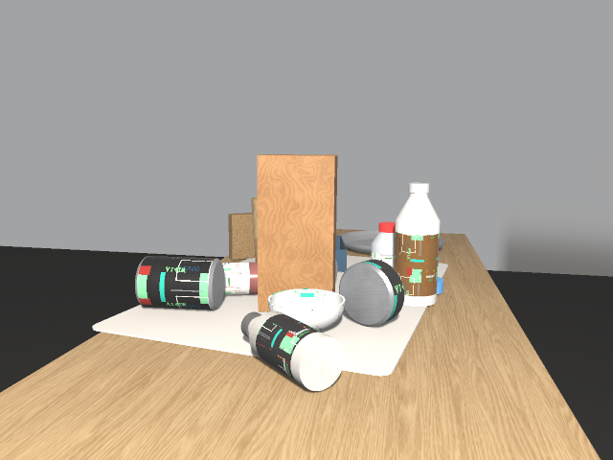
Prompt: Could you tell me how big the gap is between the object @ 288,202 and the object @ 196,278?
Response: Approx. 5.7 cm

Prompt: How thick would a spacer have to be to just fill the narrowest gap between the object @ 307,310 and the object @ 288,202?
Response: Approx. 1.1 cm

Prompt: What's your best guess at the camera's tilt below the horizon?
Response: Approx. 9 degrees

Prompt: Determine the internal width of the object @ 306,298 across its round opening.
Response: Approx. 9.3 cm

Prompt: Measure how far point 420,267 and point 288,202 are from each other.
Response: Approx. 21.8 cm

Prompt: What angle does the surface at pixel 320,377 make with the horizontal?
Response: Approx. 90 degrees

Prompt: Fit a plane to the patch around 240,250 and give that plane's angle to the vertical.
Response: Approx. 0 degrees

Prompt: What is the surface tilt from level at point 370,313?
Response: Approx. 90 degrees

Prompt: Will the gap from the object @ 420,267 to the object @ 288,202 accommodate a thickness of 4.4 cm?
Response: Yes

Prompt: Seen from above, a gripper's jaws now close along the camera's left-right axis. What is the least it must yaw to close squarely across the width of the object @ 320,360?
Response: Approx. 35 degrees

